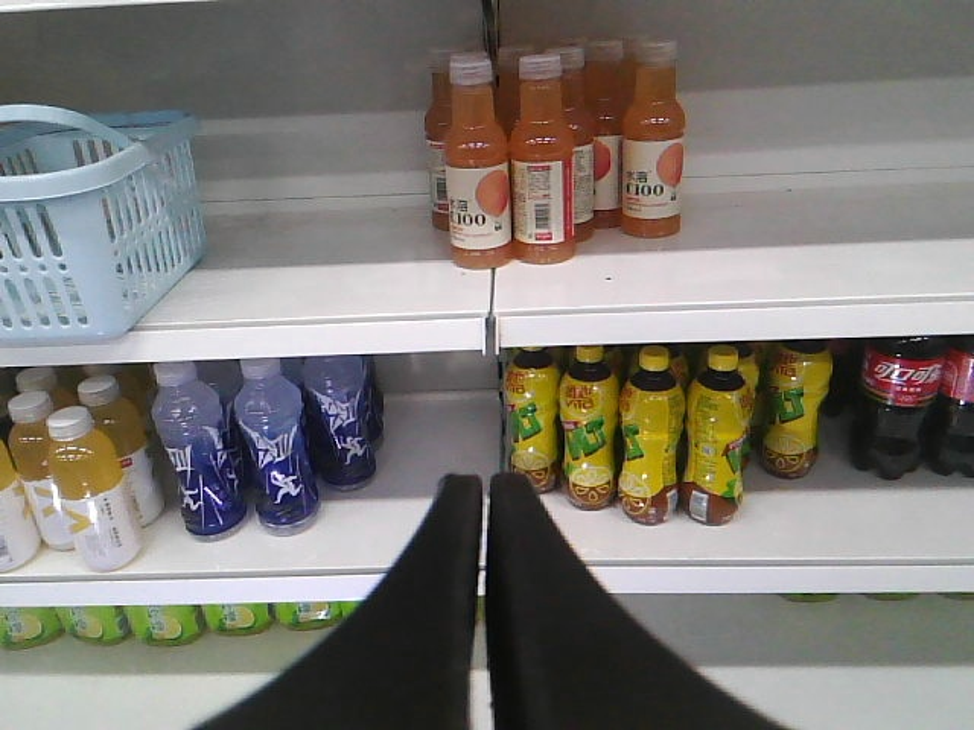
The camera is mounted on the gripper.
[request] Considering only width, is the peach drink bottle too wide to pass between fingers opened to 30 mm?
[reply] yes
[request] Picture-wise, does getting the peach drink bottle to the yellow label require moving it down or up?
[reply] down
